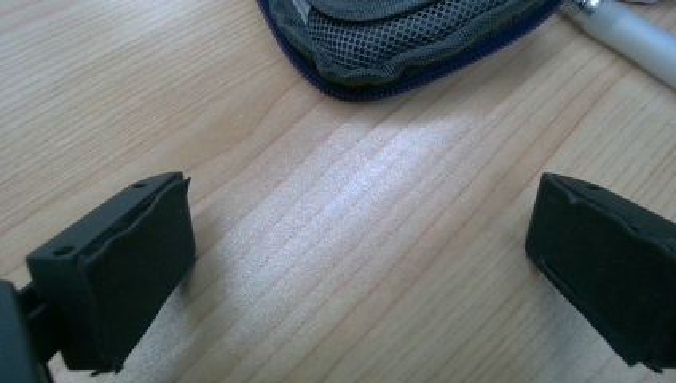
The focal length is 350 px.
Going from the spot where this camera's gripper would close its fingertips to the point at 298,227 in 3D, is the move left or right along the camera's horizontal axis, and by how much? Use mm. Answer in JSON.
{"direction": "left", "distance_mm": 21}

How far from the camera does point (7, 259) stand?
0.095 metres

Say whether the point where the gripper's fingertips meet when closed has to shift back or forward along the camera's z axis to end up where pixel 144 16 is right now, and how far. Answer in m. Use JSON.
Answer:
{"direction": "forward", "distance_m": 0.019}

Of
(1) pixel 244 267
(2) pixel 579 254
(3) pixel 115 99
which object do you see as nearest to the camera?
(2) pixel 579 254

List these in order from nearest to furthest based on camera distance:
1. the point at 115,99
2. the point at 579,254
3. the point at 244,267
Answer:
the point at 579,254
the point at 244,267
the point at 115,99

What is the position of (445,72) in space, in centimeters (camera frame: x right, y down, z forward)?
(3.4, -3.7, 10.8)

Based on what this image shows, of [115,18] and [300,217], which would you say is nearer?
[300,217]

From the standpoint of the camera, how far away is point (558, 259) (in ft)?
0.252

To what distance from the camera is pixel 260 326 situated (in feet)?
0.293

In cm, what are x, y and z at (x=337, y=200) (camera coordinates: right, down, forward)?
(0.0, 0.3, 10.3)

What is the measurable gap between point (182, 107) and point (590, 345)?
0.137 metres

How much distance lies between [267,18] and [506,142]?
94 mm

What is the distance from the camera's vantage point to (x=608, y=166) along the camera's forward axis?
0.354 feet

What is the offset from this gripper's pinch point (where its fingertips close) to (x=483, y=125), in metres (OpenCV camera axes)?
(0.038, -0.024, 0.002)

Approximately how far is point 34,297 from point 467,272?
3.71 inches

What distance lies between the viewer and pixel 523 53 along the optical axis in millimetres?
125

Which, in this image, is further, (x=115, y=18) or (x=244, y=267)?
(x=115, y=18)

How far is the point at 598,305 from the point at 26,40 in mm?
190

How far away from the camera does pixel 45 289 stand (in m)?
0.055

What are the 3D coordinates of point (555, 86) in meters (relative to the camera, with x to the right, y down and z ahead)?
(0.076, -0.037, 0.120)

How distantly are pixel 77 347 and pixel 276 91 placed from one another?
0.288 feet

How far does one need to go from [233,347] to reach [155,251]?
0.109 feet

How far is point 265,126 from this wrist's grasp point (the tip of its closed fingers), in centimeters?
4.1

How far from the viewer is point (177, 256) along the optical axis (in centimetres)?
8.0

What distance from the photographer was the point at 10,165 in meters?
0.106

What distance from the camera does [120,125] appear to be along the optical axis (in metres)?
0.112
